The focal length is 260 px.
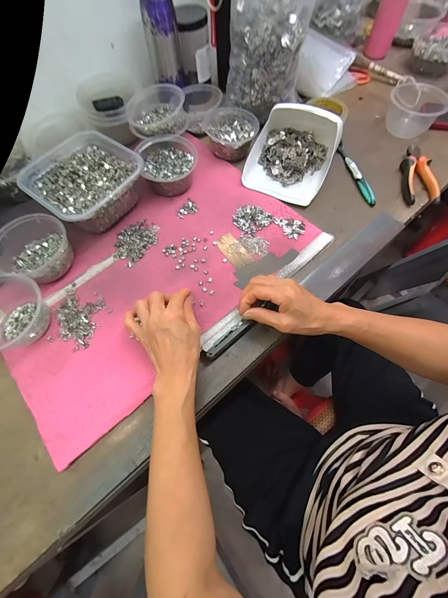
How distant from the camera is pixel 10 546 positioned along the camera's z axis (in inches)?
11.80

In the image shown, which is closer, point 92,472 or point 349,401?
point 92,472

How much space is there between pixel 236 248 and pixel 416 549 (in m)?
0.396

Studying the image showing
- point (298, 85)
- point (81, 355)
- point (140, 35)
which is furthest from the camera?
point (298, 85)

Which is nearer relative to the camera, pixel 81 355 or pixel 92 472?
pixel 92 472

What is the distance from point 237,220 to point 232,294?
0.150 m

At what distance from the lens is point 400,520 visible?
209 millimetres

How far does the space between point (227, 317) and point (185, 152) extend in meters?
0.334

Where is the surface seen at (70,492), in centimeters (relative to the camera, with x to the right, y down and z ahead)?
(-19.1, 24.0, 32.4)

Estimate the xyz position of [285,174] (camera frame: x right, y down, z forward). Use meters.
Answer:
(0.123, -0.247, 0.516)

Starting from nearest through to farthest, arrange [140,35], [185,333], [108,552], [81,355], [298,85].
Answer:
1. [185,333]
2. [81,355]
3. [140,35]
4. [298,85]
5. [108,552]

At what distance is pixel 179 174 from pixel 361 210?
1.144 feet

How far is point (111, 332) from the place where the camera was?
0.399m

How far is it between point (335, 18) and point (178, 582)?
1100mm

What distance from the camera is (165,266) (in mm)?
445

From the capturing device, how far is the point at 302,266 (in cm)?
44.1

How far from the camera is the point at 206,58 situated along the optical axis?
59.7cm

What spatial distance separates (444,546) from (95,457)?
0.359 metres

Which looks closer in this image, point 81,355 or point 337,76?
point 81,355

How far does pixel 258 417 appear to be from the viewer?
0.530 m

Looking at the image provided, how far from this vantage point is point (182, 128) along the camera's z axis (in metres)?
0.512

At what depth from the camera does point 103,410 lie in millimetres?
352

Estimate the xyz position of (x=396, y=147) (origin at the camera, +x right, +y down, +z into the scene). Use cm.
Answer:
(37.8, -33.3, 57.2)
